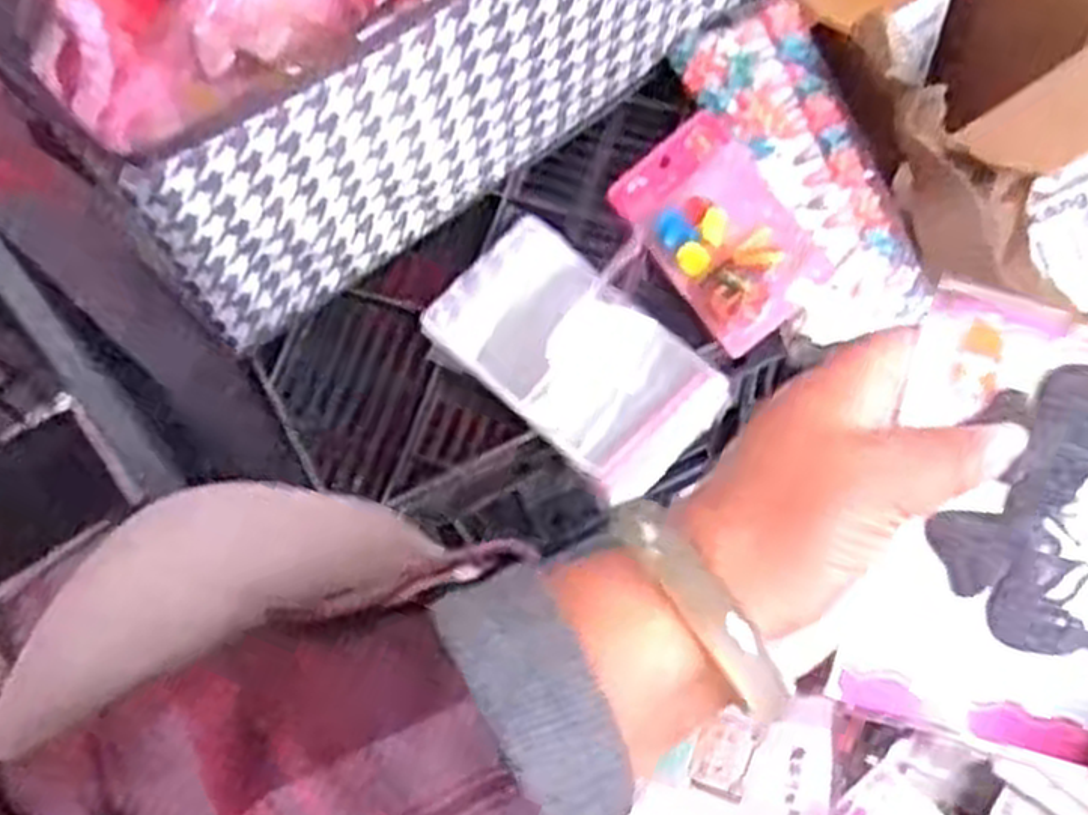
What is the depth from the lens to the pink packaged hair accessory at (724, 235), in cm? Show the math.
Edge pixels: (652, 148), (789, 319)
Real size parallel to the image plane ≈ 12.9 cm
Apparent size = √((789 - 652)² + (319 - 148)²) = 219 px
Focal length ≈ 1160 px
Distance from the camera = focal length × real size / apparent size = 1160 × 12.9 / 219 = 68.3 cm
